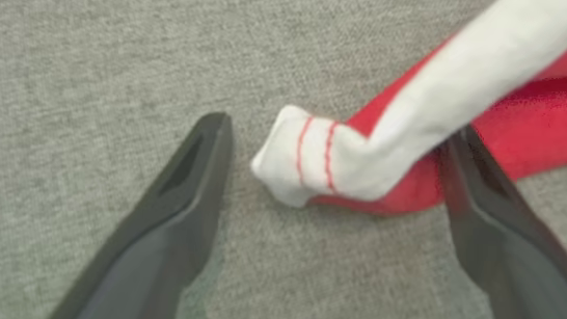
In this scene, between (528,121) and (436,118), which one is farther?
(528,121)

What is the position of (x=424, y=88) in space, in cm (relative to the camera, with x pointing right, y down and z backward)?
(2.2, -1.1, -7.7)

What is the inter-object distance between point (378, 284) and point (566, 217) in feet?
0.151

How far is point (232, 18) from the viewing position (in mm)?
118

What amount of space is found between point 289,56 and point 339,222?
1.55 inches

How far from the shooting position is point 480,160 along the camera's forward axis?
0.292ft

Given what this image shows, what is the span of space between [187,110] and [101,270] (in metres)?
0.045

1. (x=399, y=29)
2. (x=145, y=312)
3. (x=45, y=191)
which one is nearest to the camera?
(x=145, y=312)

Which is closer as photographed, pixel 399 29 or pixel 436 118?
pixel 436 118

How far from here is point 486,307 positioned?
101mm

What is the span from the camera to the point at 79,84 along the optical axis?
10.8 centimetres

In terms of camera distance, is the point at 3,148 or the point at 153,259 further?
the point at 3,148

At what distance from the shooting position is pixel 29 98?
0.350 feet

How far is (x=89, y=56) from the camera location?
111mm

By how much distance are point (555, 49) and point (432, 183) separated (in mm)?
37

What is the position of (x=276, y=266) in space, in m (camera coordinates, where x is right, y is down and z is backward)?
(-0.001, 0.020, -0.100)

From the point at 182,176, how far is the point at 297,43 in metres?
0.045

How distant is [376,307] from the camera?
9.9cm

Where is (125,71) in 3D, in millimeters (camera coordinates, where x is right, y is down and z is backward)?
(-34, -19, -110)

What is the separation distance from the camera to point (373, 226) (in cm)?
10.4

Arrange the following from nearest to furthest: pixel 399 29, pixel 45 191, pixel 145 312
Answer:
pixel 145 312 < pixel 45 191 < pixel 399 29

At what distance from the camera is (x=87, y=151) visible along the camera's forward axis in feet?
0.341

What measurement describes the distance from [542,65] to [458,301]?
0.050 metres
